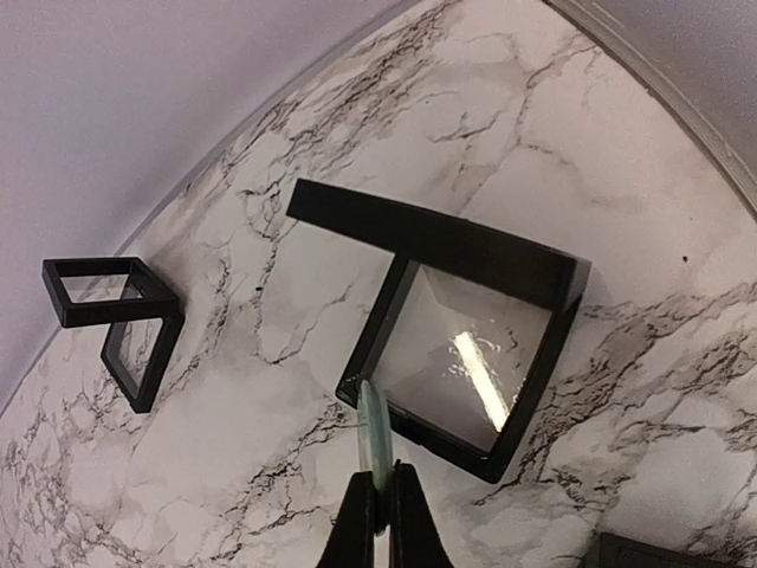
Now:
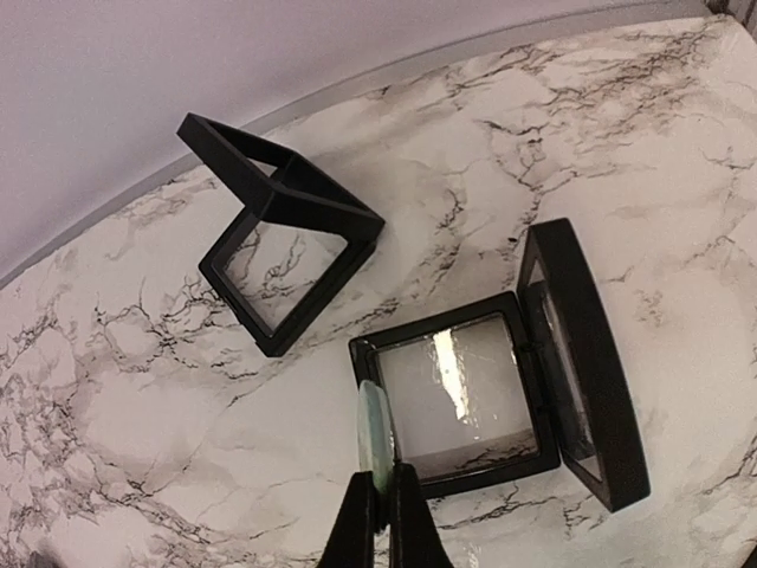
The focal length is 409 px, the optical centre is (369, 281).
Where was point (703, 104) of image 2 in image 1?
[433, 83]
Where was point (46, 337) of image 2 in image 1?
[41, 429]
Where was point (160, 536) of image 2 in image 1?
[118, 563]
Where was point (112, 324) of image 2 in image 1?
[72, 409]
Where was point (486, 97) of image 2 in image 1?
[245, 168]
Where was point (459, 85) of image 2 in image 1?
[229, 165]
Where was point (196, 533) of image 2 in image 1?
[134, 555]
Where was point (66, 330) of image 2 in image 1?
[51, 420]
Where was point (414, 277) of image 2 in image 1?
[205, 336]
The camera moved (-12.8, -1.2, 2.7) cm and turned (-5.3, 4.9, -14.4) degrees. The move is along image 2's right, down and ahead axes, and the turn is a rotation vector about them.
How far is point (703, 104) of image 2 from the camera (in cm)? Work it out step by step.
In image 1: (433, 83)
Lens distortion: too large to triangulate
Estimated depth ≈ 14.4 cm
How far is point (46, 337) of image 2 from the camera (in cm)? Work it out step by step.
In image 1: (41, 429)
Lens distortion: too large to triangulate
Estimated depth ≈ 26.4 cm
